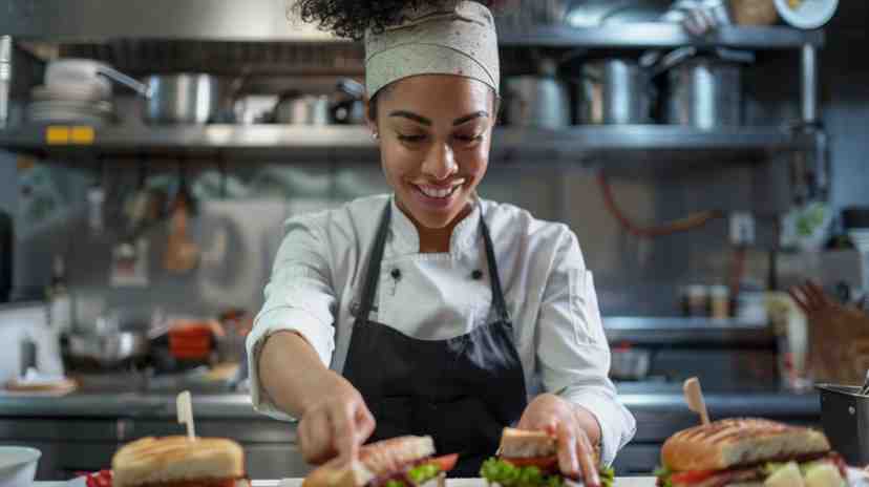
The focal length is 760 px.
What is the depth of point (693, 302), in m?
3.986
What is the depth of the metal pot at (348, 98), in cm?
358.4
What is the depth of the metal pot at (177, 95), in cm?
352.3
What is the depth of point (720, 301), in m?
3.949
